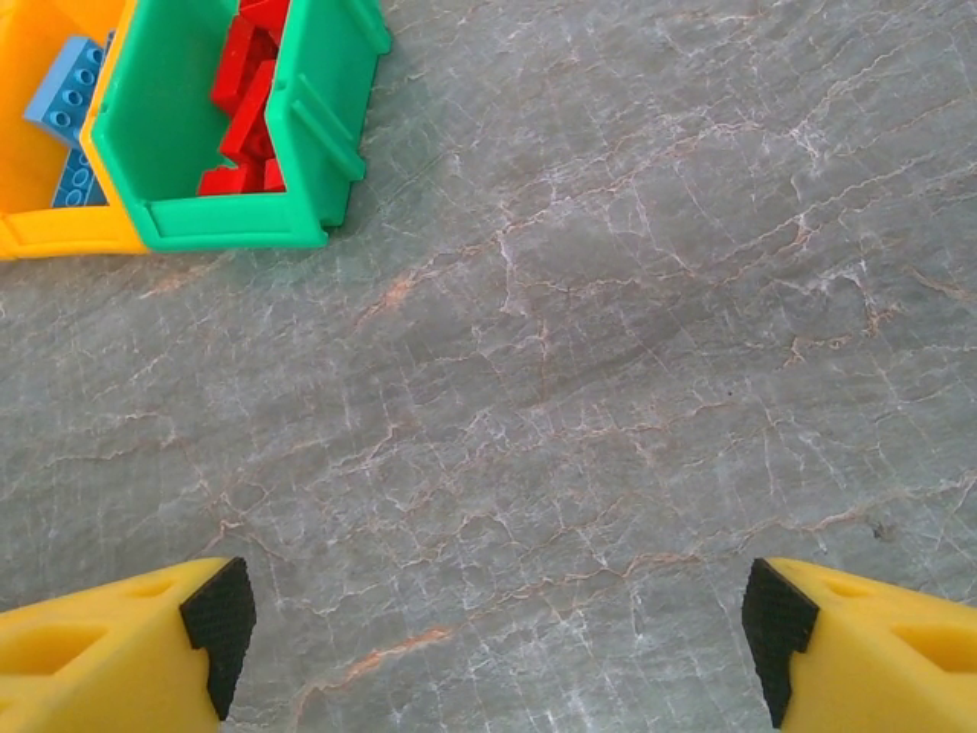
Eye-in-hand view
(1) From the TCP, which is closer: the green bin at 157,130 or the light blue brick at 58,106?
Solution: Closer one's the green bin.
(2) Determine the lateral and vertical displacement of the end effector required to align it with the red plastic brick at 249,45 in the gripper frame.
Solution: The gripper should go 15.1 cm left and 8.8 cm up.
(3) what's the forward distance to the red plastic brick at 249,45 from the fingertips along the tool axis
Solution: Still 34.3 cm.
